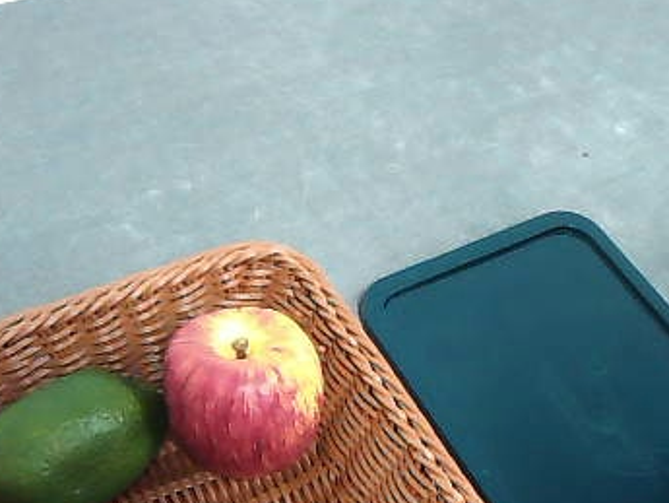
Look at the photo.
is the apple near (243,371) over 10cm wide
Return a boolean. false
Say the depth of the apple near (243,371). The apple near (243,371) sits about 368mm away.
